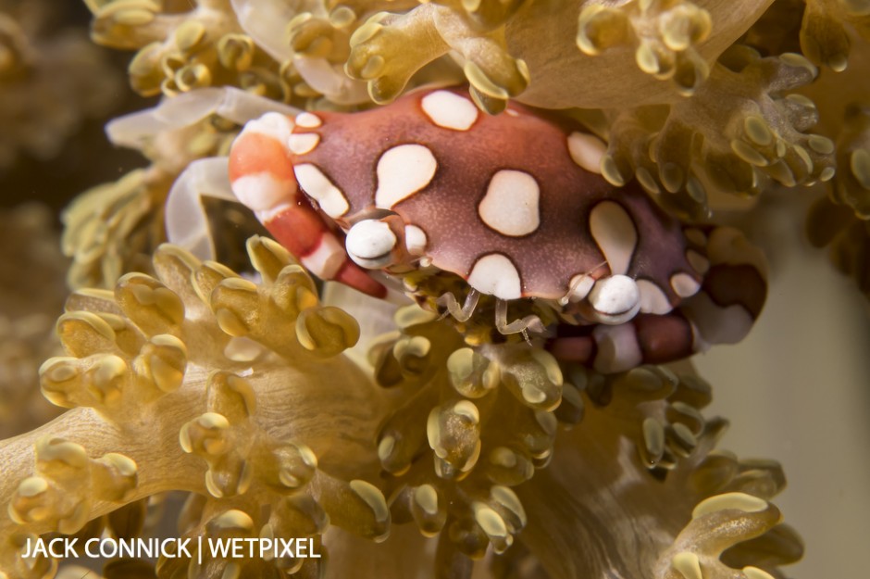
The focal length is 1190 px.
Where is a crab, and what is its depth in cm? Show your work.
Pixel: (496, 225)
Edge pixels: (233, 144), (759, 310)
Apparent size = √((759 − 233)² + (310 − 144)²) = 552 px
True size ≈ 1.9 cm
Distance from the camera = focal length × true size / apparent size = 1190 × 1.9 / 552 = 4.1 cm
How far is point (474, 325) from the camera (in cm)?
4.2
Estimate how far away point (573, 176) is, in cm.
4.2
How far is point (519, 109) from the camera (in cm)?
4.3
